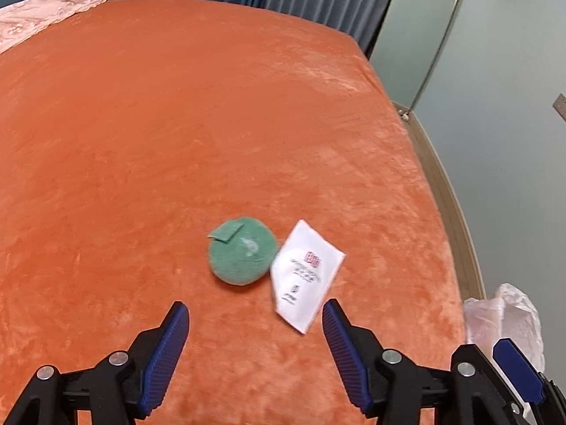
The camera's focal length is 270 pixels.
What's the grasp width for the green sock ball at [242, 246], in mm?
71 mm

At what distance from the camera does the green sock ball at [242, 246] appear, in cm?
25.1 cm

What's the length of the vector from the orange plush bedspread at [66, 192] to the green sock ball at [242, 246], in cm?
23.7 cm

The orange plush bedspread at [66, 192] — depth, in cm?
28.0 cm

